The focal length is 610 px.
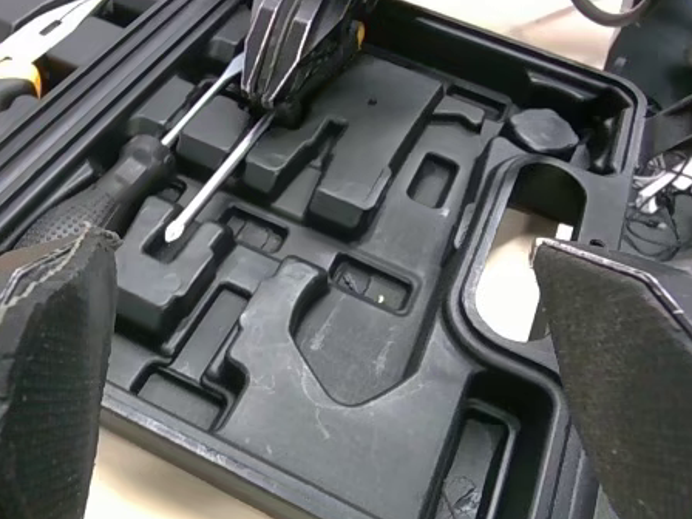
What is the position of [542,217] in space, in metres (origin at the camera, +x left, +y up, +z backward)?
(-0.081, 0.017, -0.261)

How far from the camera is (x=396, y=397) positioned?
17.7cm

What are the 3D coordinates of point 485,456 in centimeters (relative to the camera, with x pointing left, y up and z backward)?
(-4.2, -5.9, -18.3)

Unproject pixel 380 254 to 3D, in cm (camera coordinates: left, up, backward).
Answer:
(-1.2, 0.2, -22.6)

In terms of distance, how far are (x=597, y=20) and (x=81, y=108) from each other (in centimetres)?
30.1

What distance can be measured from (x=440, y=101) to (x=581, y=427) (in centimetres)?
21.1

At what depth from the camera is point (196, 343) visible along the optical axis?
0.190 m

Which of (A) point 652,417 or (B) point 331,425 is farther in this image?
(B) point 331,425

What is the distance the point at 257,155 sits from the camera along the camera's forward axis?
227mm

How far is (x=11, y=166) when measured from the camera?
7.73 inches

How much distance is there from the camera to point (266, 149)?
23.0 centimetres

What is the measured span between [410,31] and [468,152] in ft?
0.237

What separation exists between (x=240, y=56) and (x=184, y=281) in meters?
0.125

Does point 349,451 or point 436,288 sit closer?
point 349,451

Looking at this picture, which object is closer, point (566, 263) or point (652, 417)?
point (652, 417)

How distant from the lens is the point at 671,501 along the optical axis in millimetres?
71

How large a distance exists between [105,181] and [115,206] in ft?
0.040

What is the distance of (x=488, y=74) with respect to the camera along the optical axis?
0.296 meters

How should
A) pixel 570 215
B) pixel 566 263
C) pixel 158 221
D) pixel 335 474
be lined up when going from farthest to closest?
pixel 570 215, pixel 158 221, pixel 335 474, pixel 566 263

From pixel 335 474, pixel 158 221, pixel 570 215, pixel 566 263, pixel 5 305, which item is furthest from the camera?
pixel 570 215

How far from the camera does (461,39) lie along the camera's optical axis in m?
0.292

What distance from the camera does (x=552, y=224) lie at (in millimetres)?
261

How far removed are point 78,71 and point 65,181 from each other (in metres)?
0.050
